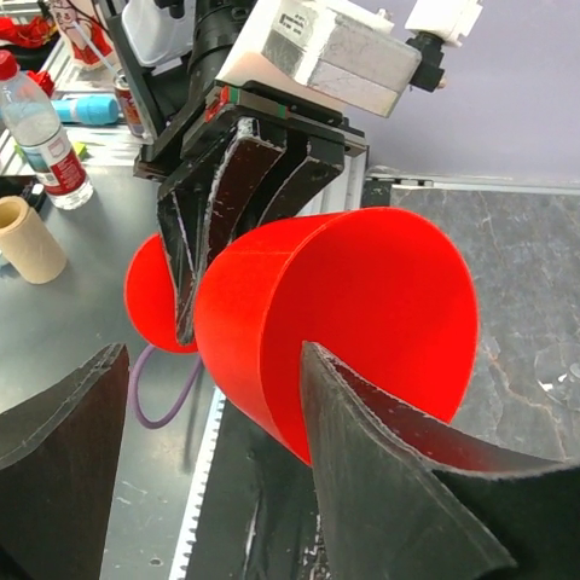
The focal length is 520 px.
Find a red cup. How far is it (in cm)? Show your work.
Location: (349, 280)
Edges: (207, 368), (473, 288)
Span in the image = √((473 − 207)² + (368 − 288)²) = 278 px
True span ≈ 9.3 cm
Distance = focal length × true span ÷ span in the image = 520 × 9.3 ÷ 278 = 17.4 cm
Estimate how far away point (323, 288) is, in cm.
17.2
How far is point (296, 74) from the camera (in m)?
0.174
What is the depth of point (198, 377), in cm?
57.9
